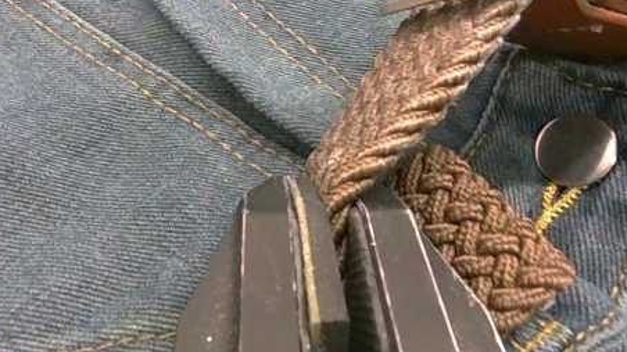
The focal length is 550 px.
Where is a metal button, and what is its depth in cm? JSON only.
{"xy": [574, 147], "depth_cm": 10.8}
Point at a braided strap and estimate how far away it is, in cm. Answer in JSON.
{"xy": [409, 90], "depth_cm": 8.3}
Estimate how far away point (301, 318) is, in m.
0.06
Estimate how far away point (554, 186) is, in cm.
10.7
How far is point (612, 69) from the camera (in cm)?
11.3
